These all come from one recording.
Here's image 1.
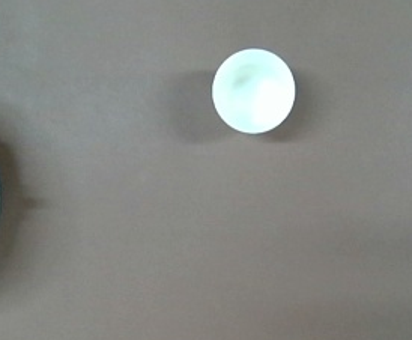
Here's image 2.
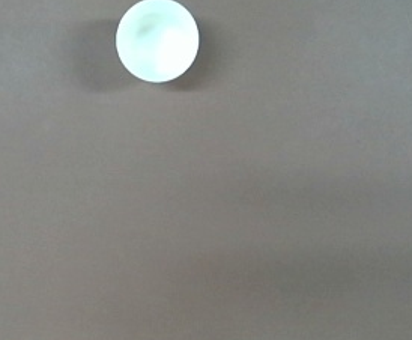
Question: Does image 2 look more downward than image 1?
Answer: yes

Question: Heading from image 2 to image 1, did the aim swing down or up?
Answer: up

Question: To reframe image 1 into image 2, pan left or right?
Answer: right

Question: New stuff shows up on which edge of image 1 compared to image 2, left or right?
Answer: left

